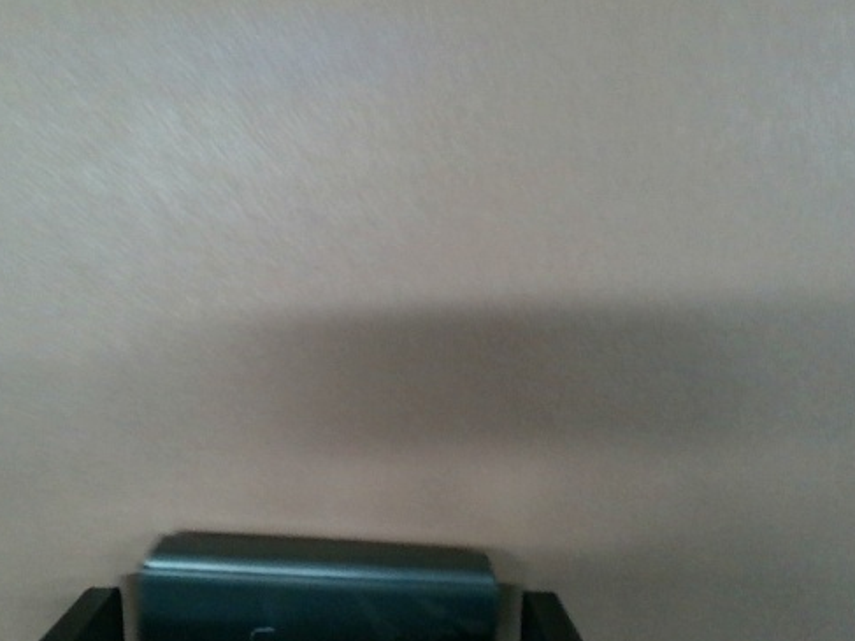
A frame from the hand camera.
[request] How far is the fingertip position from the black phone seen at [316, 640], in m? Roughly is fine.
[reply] It measures 0.03m.
